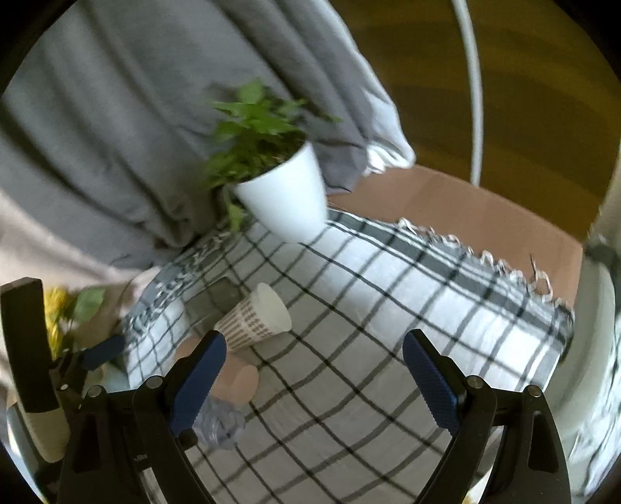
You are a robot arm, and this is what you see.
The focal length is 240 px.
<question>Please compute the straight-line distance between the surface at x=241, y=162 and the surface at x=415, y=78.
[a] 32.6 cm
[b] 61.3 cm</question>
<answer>a</answer>
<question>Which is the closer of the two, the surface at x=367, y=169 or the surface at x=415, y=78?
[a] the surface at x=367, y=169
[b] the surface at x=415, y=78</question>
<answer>b</answer>
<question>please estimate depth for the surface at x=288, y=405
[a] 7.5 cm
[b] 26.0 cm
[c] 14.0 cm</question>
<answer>b</answer>
